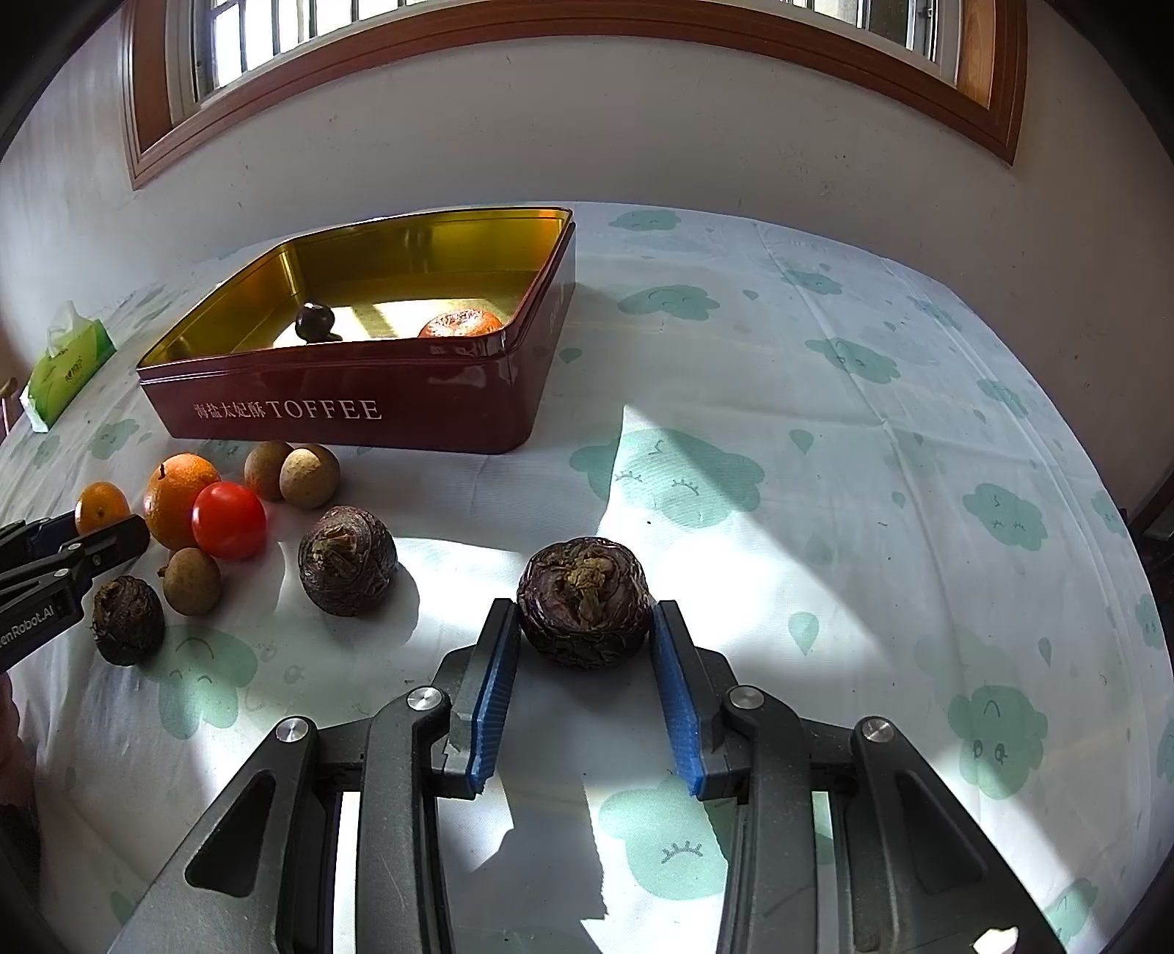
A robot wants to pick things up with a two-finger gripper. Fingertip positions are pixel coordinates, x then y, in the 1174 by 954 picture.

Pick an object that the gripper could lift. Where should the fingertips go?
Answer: [[289, 620], [415, 516]]

